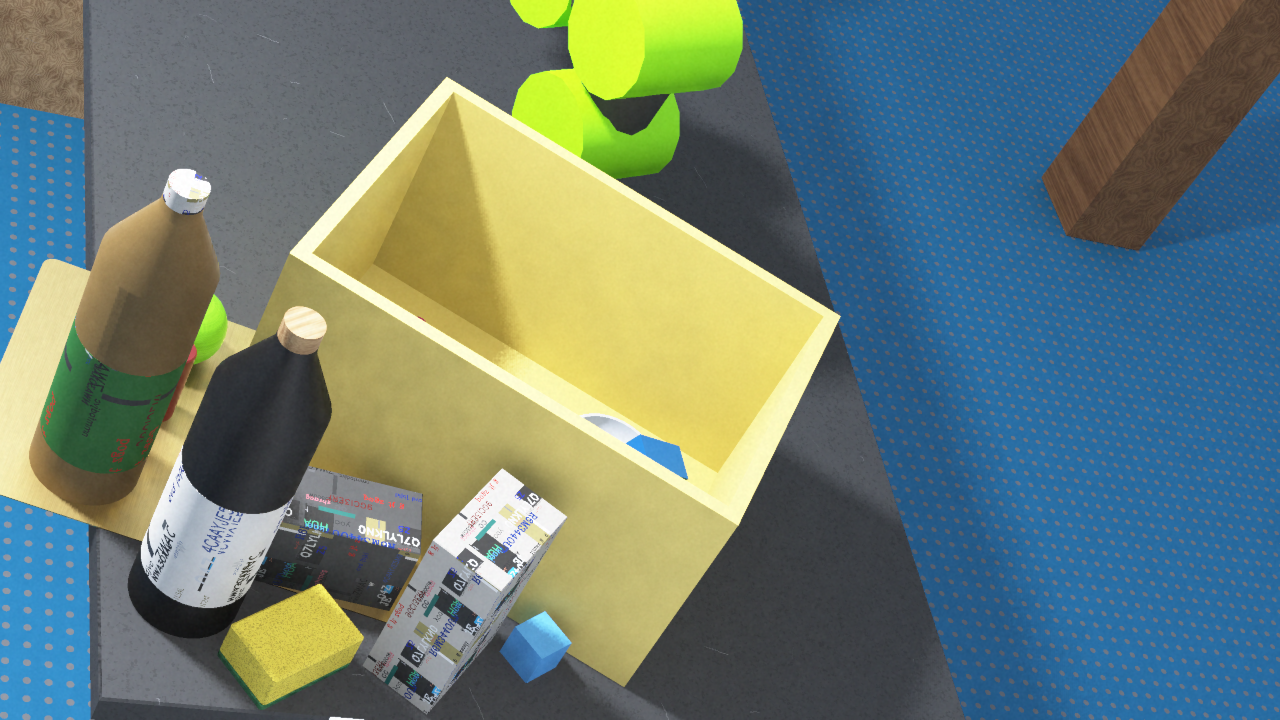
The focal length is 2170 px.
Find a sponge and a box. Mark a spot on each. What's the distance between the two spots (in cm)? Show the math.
Sponge: at (290, 646), depth ~ 163.5 cm
Box: at (463, 590), depth ~ 160.7 cm
Gap in the image plane ~ 14.0 cm
Depth gap = 163.5 - 160.7 = 2.8 cm
Total distance = sqrt(gap in the image plane**2 + depth gap**2) = sqrt(14.0**2 + 2.8**2) = 14.3 cm
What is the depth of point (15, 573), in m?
2.758
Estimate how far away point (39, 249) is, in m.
3.152
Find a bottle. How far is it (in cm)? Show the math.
Position in the image: (233, 481)
Edge pixels: (183, 444), (292, 497)
Apparent size = sqrt((292 - 183)**2 + (497 - 444)**2) = 121 px
Actual size ~ 8.5 cm
Distance from the camera = focal length * actual size / apparent size = 2170 * 8.5 / 121 = 152.4 cm
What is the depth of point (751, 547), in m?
1.973
